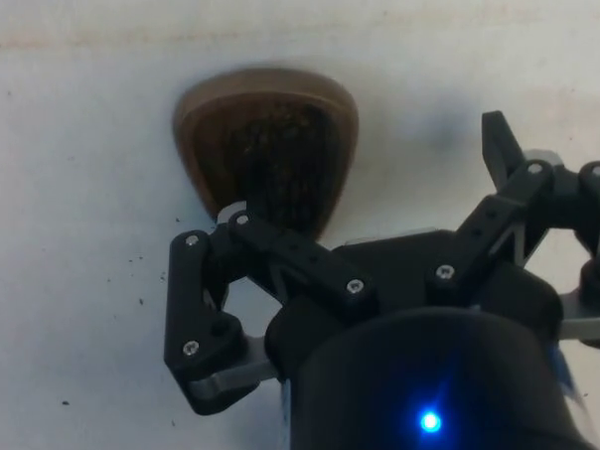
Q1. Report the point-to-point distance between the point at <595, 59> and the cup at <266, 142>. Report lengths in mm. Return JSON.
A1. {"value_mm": 140}

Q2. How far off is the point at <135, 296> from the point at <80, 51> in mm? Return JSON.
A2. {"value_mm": 133}

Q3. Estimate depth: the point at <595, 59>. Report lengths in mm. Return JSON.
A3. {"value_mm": 251}

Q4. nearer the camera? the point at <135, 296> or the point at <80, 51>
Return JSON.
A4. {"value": "point at <80, 51>"}

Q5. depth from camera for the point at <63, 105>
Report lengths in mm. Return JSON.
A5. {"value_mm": 262}

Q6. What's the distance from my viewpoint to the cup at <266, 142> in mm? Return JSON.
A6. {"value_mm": 265}

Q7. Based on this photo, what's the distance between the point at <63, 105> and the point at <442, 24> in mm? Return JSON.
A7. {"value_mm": 162}

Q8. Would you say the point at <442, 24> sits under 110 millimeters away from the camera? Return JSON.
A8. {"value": false}

